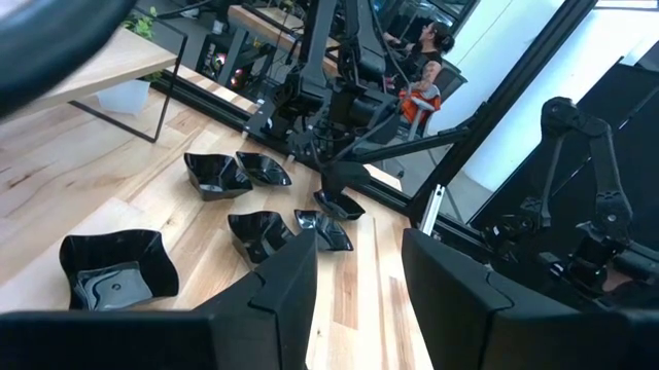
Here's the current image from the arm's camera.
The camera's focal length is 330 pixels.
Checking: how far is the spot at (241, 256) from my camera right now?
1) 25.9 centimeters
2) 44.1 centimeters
2
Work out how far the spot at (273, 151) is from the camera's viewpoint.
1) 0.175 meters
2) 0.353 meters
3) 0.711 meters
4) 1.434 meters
3
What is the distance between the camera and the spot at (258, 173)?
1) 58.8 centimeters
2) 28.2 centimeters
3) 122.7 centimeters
1
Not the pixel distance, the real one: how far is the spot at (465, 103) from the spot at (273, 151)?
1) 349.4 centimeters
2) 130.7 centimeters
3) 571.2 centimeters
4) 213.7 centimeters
1
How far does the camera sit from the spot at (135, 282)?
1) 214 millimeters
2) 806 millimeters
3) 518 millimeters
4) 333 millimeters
4
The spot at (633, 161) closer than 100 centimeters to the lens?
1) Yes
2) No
2
